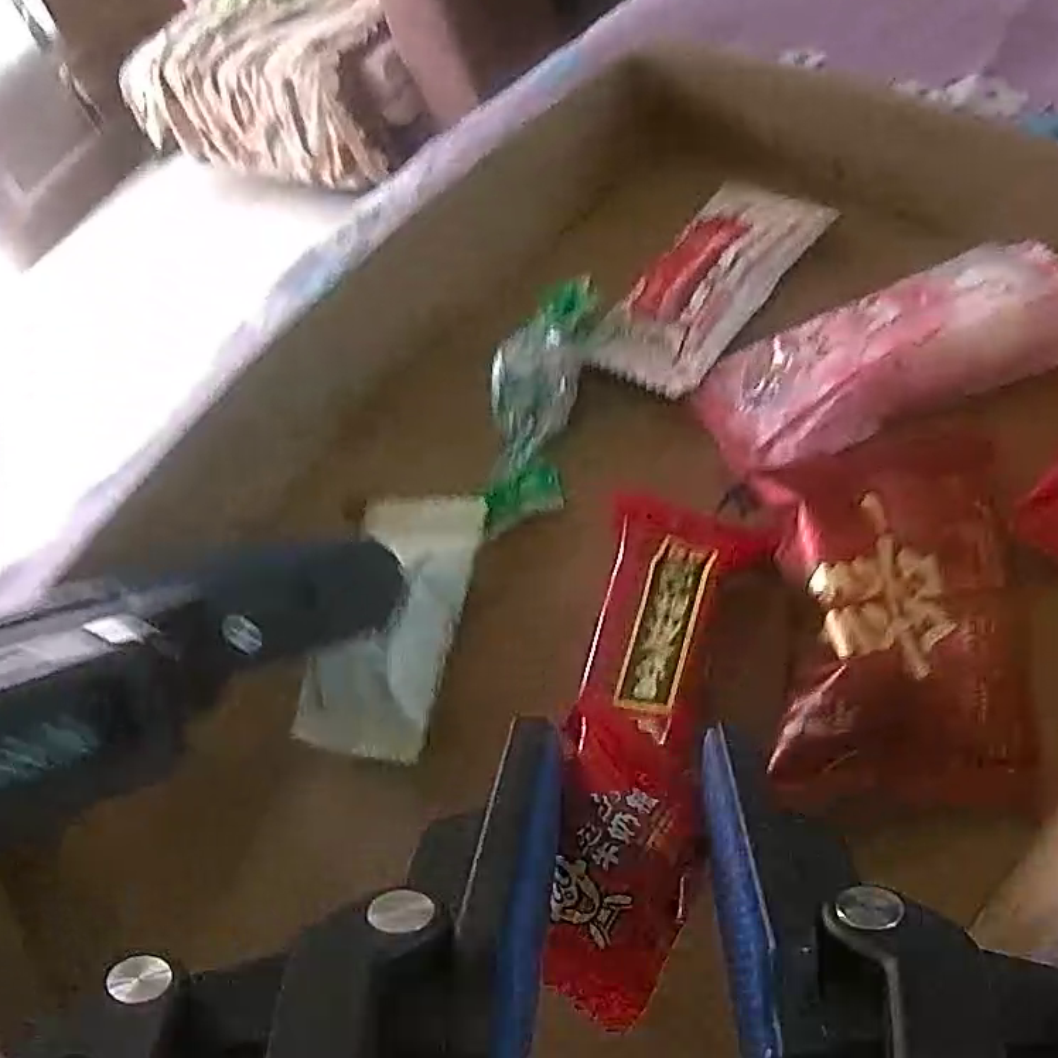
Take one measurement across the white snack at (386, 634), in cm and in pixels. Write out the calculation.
True size: about 5.9 cm
Edge pixels: (351, 757), (427, 496)
Size in pixels = sqrt((427 - 351)^2 + (757 - 496)^2) = 272 px
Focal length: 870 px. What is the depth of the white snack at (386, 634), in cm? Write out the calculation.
Depth = focal length * true size / size in pixels = 870 * 5.9 / 272 = 18.9 cm
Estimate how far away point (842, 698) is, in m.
0.138
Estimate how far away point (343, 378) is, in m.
0.224
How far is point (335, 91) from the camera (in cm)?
139.1
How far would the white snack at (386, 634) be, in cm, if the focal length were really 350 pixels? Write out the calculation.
Depth = focal length * true size / size in pixels = 350 * 5.9 / 272 = 7.6 cm
